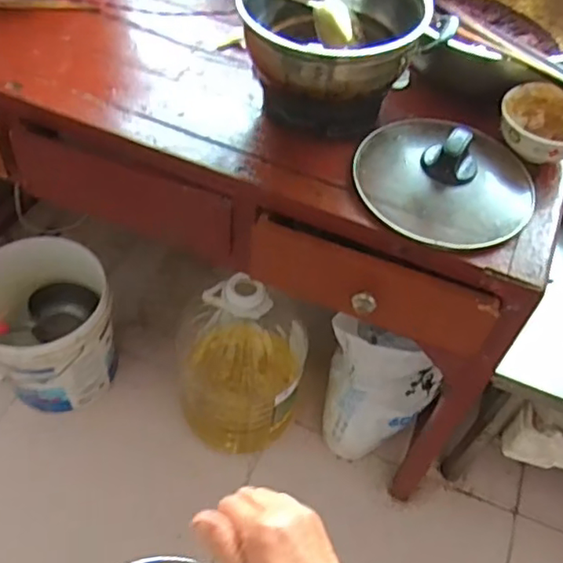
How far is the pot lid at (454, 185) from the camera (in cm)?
80.8
